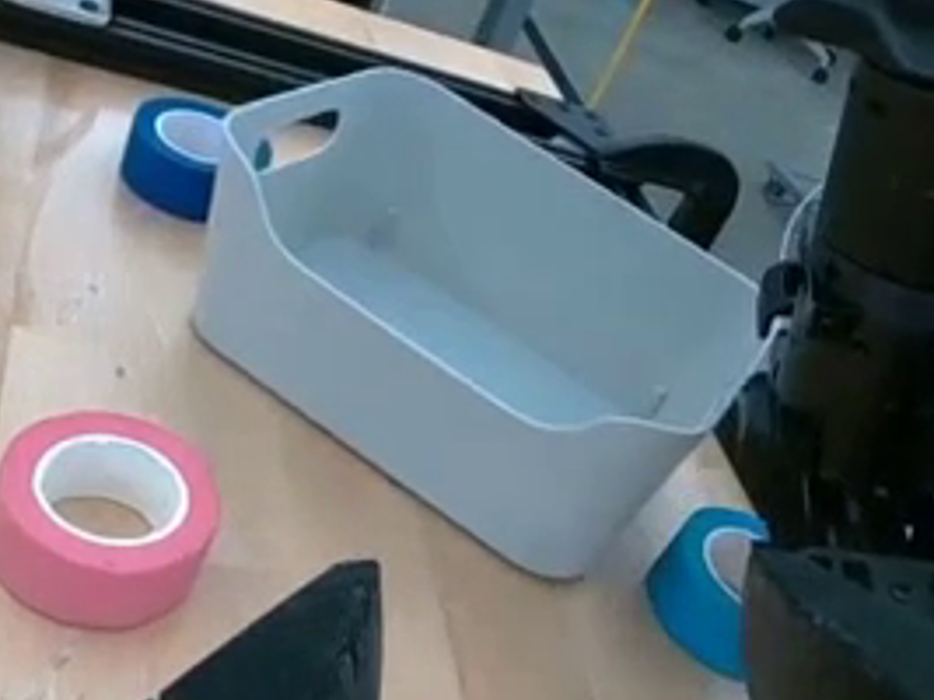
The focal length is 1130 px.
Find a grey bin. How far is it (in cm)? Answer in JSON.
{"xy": [480, 330], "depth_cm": 50.0}
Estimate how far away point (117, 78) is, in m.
0.55
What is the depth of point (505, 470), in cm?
37.3
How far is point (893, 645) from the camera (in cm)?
8.3
